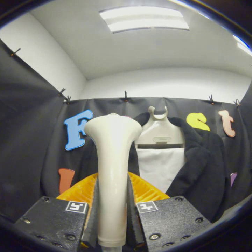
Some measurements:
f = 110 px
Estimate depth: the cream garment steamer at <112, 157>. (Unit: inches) 5in
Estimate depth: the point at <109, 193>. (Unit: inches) 4in
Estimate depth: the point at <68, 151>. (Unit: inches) 27in
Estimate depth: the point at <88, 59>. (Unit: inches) 59in
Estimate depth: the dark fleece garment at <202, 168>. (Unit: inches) 7in
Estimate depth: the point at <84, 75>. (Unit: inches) 74in
